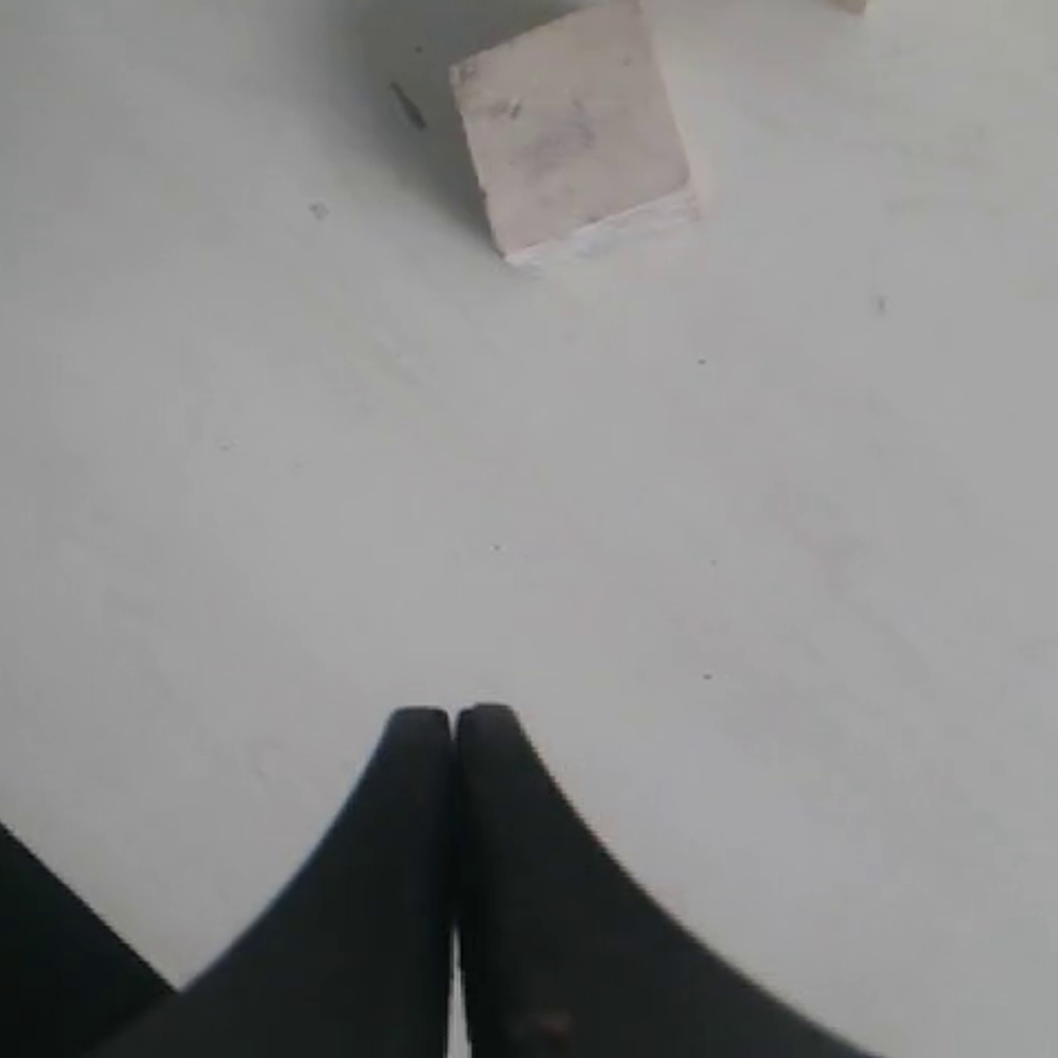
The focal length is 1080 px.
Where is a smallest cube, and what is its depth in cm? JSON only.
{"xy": [567, 120], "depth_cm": 20.9}
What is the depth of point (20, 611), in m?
0.30
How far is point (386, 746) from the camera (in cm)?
10.6
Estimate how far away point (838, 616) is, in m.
0.24
